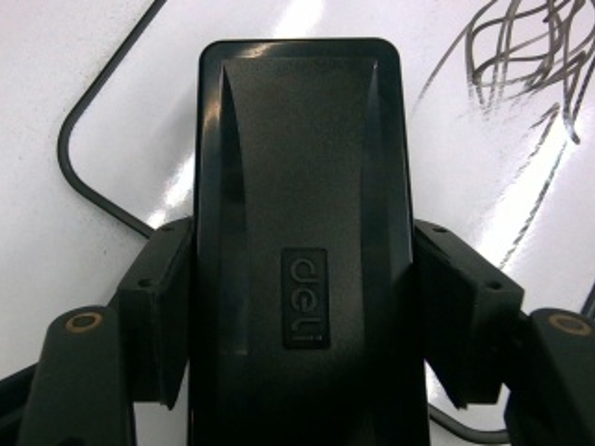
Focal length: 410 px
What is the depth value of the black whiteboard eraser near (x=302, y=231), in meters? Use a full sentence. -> Relative to the camera, the black whiteboard eraser near (x=302, y=231) sits at a depth of 0.082 m.
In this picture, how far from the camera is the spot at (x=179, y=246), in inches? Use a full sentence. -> The spot at (x=179, y=246) has a depth from the camera of 3.1 in.
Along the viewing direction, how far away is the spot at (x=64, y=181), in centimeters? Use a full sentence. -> Relative to the camera, the spot at (x=64, y=181) sits at a depth of 12.7 cm.
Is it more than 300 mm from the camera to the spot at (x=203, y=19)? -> No
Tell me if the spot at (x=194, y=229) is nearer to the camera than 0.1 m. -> Yes
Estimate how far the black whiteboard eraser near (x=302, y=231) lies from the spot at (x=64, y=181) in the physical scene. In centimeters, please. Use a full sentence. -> From the spot at (x=64, y=181) to the black whiteboard eraser near (x=302, y=231) it is 9.1 cm.
